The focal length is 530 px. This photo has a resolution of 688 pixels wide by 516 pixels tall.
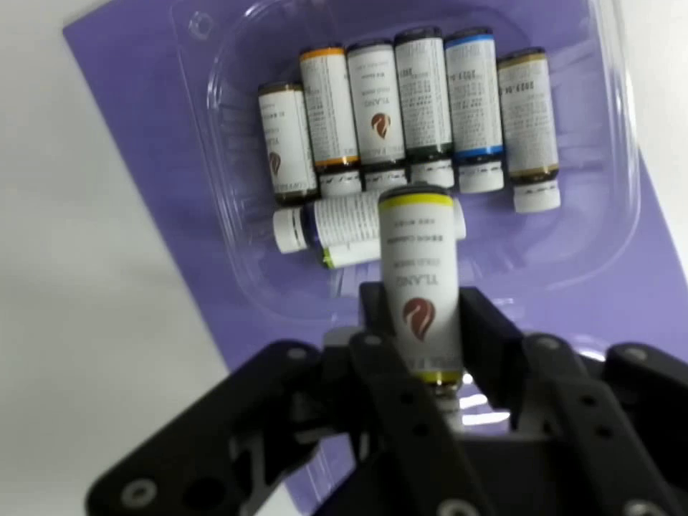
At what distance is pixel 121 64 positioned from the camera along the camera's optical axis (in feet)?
0.96

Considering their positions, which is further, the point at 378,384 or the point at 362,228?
the point at 362,228

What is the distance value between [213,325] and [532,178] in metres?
0.20

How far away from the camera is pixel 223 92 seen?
292 mm

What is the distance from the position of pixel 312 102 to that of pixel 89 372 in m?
0.22

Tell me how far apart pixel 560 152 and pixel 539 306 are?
85 millimetres

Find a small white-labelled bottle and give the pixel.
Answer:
[418, 247]

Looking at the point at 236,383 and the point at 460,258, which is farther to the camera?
the point at 460,258

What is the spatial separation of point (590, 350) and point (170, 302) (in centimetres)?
24.8

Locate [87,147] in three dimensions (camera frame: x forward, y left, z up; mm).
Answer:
(305, 151, 65)

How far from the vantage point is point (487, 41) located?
0.835 ft

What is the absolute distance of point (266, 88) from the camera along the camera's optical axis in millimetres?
270

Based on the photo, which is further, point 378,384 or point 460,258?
point 460,258

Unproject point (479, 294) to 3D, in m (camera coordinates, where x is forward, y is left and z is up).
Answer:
(0.162, -0.041, -0.011)

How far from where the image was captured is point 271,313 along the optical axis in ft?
1.03

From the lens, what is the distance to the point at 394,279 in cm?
16.4

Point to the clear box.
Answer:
[622,115]

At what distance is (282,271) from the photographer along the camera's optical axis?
0.31 m

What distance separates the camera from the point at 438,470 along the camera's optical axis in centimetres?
7.8
